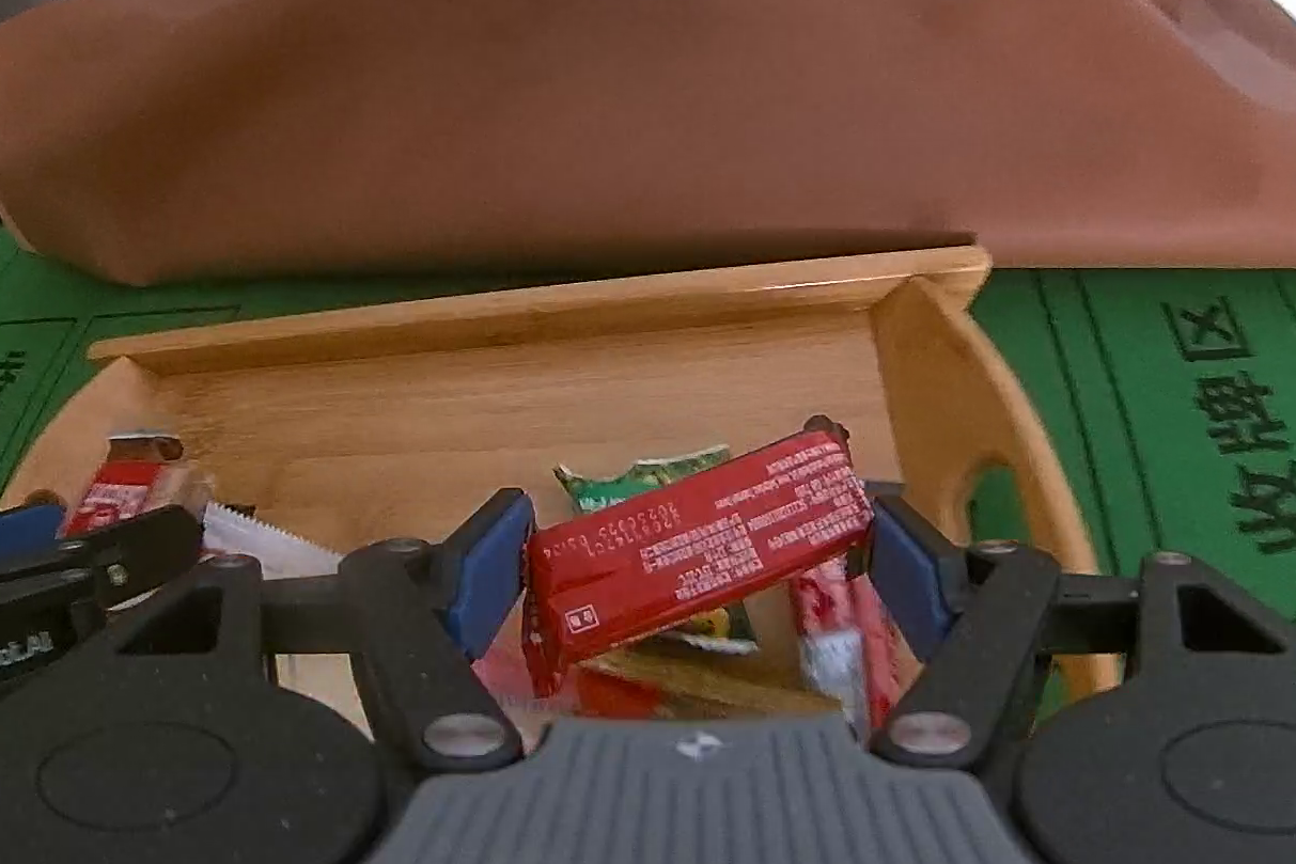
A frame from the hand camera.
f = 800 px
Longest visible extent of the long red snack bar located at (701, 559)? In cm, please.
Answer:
6.3
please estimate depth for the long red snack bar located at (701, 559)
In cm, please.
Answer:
12.7
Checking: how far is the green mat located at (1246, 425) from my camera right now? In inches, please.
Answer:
9.0
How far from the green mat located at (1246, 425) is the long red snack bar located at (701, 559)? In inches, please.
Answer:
8.4
